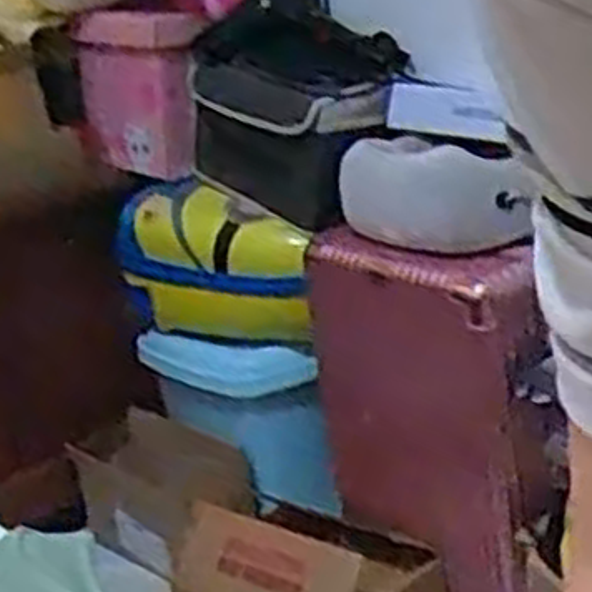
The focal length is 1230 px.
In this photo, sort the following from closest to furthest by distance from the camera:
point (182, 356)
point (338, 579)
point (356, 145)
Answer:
point (338, 579) < point (356, 145) < point (182, 356)

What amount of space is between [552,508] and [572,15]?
0.716 metres

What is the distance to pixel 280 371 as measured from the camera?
181.6 centimetres

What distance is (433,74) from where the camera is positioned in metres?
1.694

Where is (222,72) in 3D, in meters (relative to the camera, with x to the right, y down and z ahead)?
(-0.104, -0.313, 1.717)

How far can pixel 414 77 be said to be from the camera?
1.695m

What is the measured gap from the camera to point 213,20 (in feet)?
5.726

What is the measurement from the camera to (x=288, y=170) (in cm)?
163.0

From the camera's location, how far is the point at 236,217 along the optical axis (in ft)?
5.978

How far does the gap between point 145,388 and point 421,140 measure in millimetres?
762

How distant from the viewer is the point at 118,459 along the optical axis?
6.493 feet

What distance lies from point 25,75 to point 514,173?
0.760m

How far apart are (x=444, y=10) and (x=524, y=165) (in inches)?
9.74

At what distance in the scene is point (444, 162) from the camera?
1.643 metres

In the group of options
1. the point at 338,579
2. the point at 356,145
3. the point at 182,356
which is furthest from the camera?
the point at 182,356

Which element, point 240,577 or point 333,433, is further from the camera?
point 333,433

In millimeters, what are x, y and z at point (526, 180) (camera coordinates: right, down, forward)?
(318, -159, 1669)

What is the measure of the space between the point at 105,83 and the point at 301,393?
608 mm

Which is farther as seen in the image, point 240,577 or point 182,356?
point 182,356

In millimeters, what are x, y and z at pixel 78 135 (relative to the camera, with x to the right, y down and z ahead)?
(-335, -250, 1924)

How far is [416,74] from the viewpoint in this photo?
5.566 ft

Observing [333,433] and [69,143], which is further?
[69,143]

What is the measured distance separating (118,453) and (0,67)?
0.623 metres
